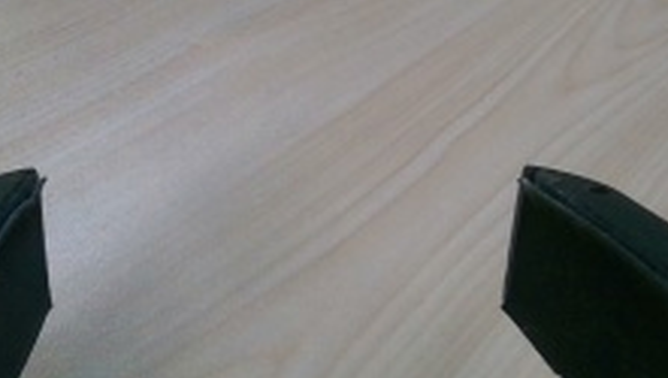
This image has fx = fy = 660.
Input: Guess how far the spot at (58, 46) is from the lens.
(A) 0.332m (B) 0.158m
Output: (B)
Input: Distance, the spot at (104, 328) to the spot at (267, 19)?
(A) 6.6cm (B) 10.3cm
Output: (B)
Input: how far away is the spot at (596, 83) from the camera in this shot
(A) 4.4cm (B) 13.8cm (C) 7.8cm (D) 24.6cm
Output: (D)
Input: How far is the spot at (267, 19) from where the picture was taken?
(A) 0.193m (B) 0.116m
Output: (A)
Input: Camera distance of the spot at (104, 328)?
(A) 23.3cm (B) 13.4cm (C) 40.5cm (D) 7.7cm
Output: (B)
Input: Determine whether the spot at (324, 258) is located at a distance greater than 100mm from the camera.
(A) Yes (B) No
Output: (A)
